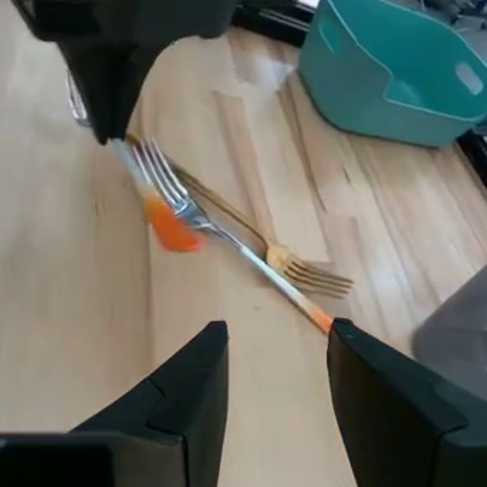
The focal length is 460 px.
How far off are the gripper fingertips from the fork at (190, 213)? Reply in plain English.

Straight-line range from the fingertips to the fork at (190, 213): 21 centimetres.

